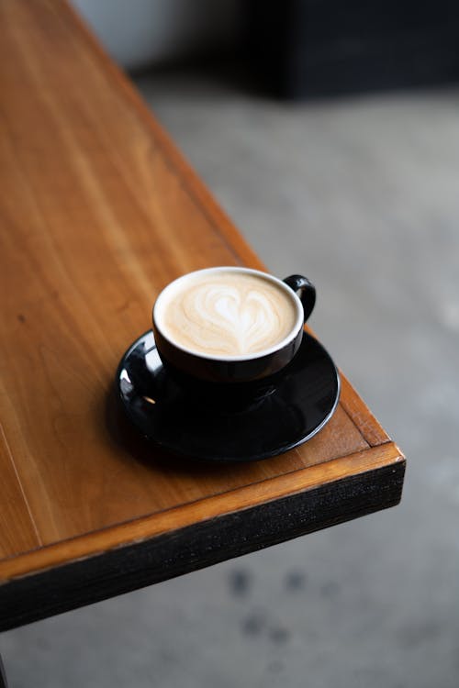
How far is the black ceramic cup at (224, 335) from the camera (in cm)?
54.9
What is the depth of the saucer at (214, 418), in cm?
58.8
